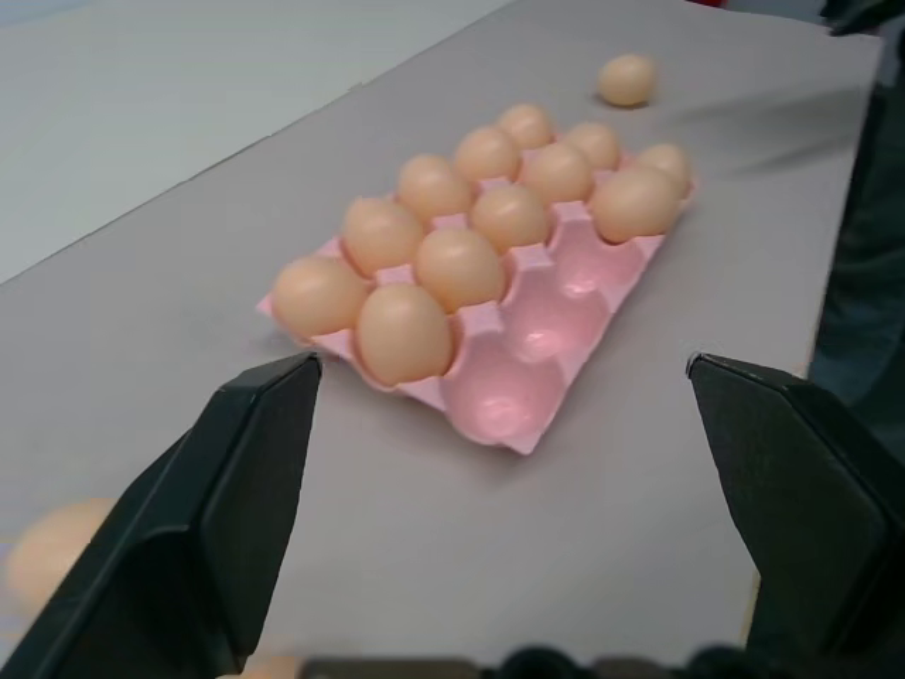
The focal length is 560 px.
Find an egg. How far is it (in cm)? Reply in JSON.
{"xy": [403, 333], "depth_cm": 21.1}
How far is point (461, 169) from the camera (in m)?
0.309
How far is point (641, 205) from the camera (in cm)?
27.1
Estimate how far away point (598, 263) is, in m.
0.283
